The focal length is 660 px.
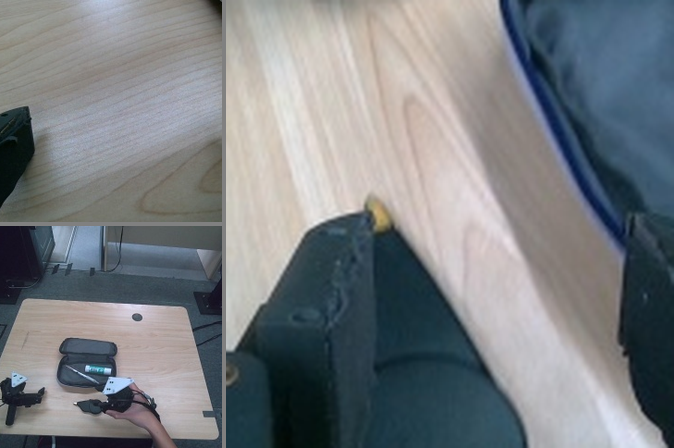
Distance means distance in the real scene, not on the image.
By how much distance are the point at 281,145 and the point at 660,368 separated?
0.539 ft

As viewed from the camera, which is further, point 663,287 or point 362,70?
point 362,70

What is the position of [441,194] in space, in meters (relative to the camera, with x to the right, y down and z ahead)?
(-0.003, -0.010, 0.207)

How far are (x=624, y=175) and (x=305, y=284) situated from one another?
13.0cm

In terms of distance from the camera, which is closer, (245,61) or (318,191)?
(318,191)

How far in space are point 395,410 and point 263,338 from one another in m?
0.085

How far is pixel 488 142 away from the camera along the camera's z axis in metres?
0.219

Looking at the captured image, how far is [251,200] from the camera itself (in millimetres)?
207

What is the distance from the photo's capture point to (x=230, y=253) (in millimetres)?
196

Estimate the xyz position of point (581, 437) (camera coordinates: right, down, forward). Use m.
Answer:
(0.033, 0.053, 0.163)

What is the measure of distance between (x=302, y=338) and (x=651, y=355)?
4.8 centimetres

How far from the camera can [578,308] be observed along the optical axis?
0.602ft

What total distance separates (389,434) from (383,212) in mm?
68

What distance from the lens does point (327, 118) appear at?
22.7 centimetres

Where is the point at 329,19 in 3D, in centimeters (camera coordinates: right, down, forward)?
(-4.7, -8.1, 25.8)

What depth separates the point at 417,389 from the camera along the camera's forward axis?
0.506 feet

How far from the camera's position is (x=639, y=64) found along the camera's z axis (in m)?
0.224

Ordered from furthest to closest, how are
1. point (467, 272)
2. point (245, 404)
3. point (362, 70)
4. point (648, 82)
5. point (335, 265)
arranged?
point (362, 70), point (648, 82), point (467, 272), point (335, 265), point (245, 404)

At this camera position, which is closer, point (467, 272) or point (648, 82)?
point (467, 272)

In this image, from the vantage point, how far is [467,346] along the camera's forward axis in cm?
16.1

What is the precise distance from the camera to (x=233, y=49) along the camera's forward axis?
9.80 inches

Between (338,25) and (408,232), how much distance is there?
0.339 ft

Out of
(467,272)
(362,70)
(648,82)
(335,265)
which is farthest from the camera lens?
(362,70)
